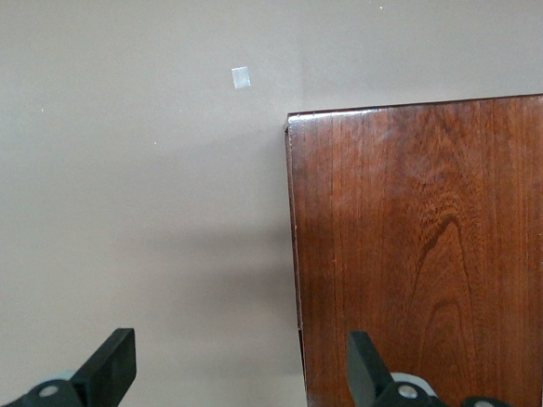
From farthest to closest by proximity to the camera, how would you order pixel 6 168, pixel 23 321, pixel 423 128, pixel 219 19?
pixel 23 321 → pixel 6 168 → pixel 219 19 → pixel 423 128

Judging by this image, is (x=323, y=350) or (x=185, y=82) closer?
(x=323, y=350)

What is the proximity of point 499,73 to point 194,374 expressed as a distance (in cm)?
68.8

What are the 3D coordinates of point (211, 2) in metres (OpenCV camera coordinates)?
(-0.089, -0.296, 0.525)

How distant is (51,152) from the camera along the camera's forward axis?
0.559 metres

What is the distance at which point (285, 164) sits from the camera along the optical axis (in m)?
0.559

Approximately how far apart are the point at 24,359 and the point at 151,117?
0.476 metres

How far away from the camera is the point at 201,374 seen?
619mm

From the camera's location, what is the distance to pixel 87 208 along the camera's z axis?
22.57 inches

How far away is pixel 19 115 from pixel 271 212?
0.422 metres

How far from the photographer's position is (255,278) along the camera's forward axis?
59.1 cm

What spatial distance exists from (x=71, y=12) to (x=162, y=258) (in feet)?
1.308

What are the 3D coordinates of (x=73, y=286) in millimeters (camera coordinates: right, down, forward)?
(-331, 140, 594)

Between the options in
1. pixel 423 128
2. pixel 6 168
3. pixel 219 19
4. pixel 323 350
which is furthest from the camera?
pixel 6 168

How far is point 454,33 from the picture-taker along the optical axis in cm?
53.3

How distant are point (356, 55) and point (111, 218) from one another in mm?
459

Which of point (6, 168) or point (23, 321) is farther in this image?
point (23, 321)

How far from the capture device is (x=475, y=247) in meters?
0.368

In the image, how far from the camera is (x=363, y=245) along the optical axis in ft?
1.204

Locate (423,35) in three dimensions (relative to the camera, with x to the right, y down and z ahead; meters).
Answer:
(0.225, -0.249, 0.533)

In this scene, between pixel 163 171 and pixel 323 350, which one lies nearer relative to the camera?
pixel 323 350

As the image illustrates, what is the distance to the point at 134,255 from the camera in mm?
585

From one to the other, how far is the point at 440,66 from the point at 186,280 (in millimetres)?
517
